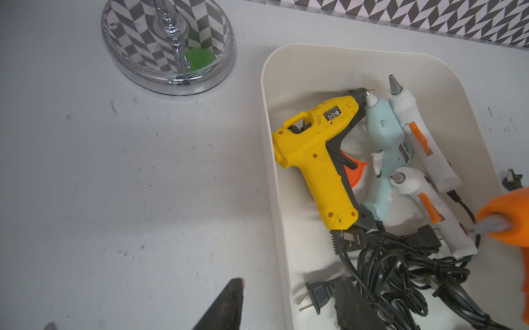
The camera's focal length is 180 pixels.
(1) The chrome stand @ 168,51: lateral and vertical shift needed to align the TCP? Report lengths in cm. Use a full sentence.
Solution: The offset is 12.6 centimetres to the left and 10.8 centimetres up.
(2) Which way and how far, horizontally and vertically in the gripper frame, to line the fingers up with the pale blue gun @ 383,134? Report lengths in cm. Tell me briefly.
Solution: Move 13.6 centimetres to the right and 2.3 centimetres up.
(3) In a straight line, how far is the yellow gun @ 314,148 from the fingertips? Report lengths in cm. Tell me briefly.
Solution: Distance is 13.2 centimetres.
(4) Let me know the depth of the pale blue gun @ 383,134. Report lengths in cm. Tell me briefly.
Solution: Somewhere near 22.4 centimetres.
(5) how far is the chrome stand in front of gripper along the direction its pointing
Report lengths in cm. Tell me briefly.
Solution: Something like 20.1 centimetres.
